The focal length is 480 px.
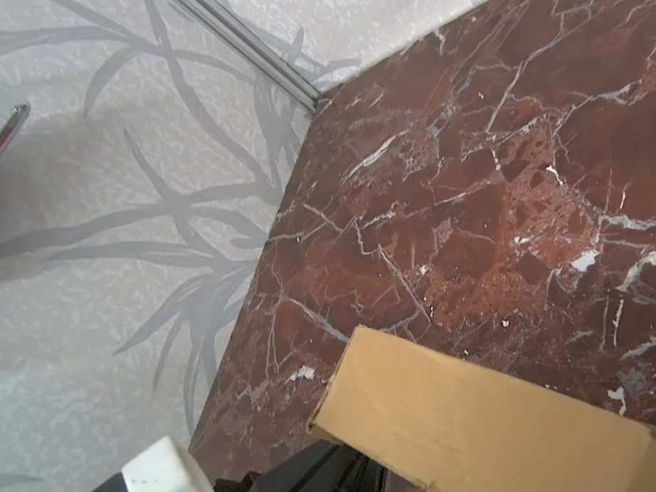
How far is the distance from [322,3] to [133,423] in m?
0.642

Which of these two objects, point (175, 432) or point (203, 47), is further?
point (203, 47)

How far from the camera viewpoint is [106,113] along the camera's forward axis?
2.565 feet

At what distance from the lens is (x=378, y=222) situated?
0.575 meters

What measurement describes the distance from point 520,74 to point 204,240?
0.549 metres

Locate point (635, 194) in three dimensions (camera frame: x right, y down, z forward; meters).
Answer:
(0.229, -0.037, 0.319)

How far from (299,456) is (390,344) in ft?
0.282

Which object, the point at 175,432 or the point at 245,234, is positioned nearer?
the point at 175,432

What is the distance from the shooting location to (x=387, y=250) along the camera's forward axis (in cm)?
53.9

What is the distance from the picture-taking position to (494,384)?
162 mm

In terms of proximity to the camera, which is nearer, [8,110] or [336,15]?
[8,110]

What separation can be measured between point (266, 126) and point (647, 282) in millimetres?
742

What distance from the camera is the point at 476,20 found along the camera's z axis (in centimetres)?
60.6

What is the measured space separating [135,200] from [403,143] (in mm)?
413

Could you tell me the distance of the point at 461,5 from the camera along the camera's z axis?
2.155ft

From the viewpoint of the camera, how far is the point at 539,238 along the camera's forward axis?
1.227 feet

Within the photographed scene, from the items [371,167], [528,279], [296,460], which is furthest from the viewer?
[371,167]

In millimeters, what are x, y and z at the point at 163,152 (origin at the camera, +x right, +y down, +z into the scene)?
(-236, -130, 820)

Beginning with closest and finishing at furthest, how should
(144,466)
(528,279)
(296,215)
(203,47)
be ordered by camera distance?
(144,466) → (528,279) → (296,215) → (203,47)

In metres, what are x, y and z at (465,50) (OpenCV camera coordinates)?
(0.175, -0.230, 0.592)

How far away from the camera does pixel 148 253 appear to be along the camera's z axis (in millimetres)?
790

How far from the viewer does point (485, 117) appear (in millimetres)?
501

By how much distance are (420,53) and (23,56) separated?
513 mm
